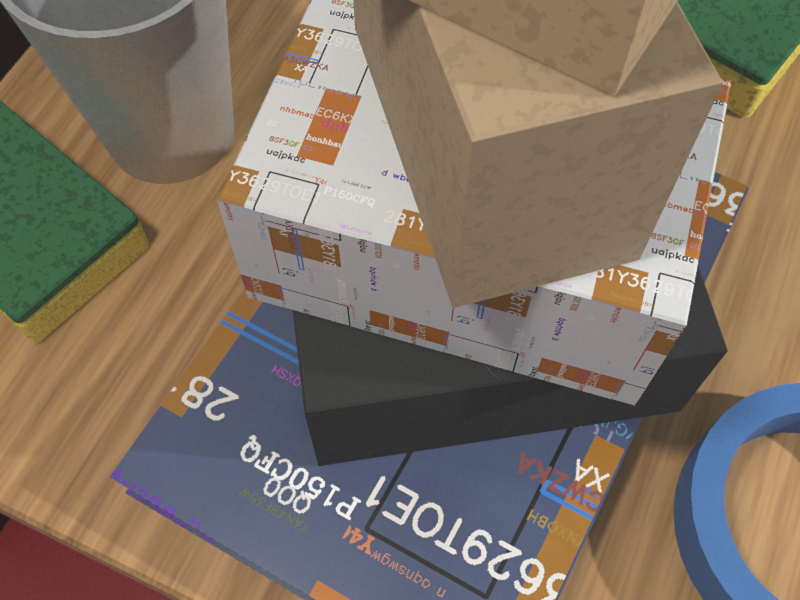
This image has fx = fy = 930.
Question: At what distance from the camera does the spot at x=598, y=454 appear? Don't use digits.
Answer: Three hundred thirty-six millimetres

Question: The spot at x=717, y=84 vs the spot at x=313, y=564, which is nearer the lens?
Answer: The spot at x=717, y=84

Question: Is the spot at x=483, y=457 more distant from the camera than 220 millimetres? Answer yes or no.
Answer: Yes

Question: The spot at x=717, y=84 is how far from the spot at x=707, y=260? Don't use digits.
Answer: Two hundred seven millimetres

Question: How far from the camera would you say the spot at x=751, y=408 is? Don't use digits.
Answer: Three hundred forty-two millimetres

